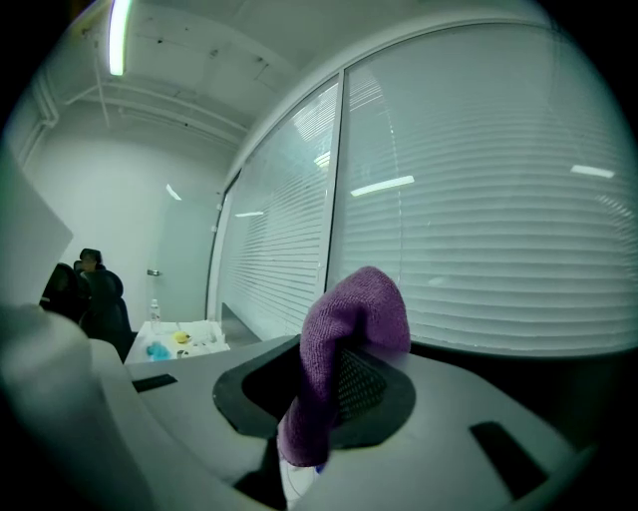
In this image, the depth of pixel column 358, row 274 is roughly 4 inches.
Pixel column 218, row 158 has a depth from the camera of 76 inches.
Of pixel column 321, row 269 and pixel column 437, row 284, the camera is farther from pixel column 321, row 269.
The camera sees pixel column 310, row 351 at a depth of 3 inches.
